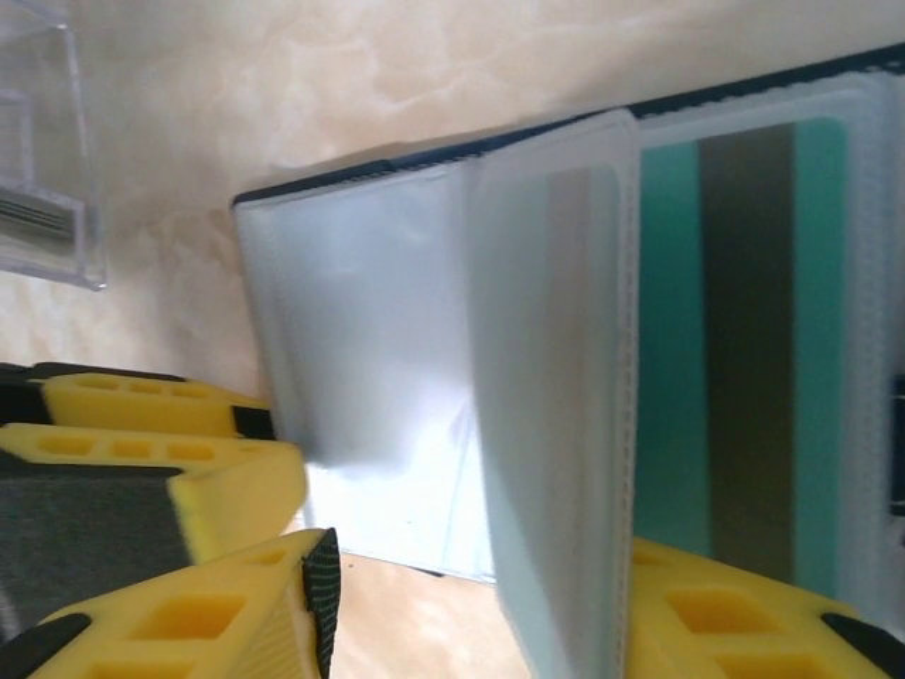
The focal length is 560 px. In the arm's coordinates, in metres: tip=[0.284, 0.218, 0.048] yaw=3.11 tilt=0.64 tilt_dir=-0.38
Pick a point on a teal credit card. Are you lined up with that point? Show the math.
Teal credit card: at (743, 208)
Where the gripper would land, going straight down: (515, 503)
Offset right in the picture ≈ 0.032 m
Offset up in the picture ≈ 0.056 m
Picture right, in the arm's axes = (cos(yaw), sin(yaw)) = (cos(3.11), sin(3.11)) = (-1.000, 0.032)
Picture up, in the arm's axes = (-sin(yaw), cos(yaw)) = (-0.032, -1.000)
Move = offset right * picture right + offset up * picture up = 0.032 * (-1.000, 0.032) + 0.056 * (-0.032, -1.000) = (-0.034, -0.055) m
Goal = tip + move = (0.284, 0.218) + (-0.034, -0.055) = (0.250, 0.163) m
Length of the move = sqrt((-0.034)^2 + (-0.055)^2) = 0.065 m
Lined up (within 0.02 m)? 0.065 >= 0.02, so no
